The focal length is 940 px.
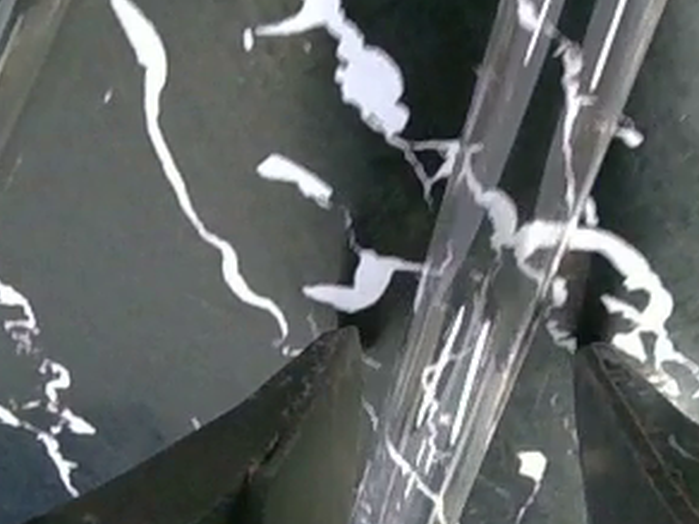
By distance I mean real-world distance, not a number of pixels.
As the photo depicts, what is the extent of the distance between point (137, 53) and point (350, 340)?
50mm

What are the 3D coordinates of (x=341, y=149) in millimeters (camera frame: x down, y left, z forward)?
(-16, 1, 134)

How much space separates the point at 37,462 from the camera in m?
0.19

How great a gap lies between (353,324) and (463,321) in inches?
0.71

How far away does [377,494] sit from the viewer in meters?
0.18

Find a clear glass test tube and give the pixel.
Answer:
[544, 135]

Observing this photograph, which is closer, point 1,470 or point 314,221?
point 314,221

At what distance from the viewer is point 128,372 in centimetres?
17.1

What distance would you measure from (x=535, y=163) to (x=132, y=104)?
0.189 ft

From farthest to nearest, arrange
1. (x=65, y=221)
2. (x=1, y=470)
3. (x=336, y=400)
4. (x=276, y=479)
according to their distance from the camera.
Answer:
(x=1, y=470)
(x=65, y=221)
(x=336, y=400)
(x=276, y=479)

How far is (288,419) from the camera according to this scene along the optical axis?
10.4 cm

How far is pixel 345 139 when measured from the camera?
13.3cm

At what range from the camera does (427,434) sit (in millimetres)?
165

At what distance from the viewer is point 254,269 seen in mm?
150

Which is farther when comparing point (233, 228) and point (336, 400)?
point (233, 228)

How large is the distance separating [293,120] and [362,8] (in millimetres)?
20

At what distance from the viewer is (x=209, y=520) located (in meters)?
0.08

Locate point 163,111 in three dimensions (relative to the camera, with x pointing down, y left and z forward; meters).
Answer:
(-0.021, 0.026, 0.136)
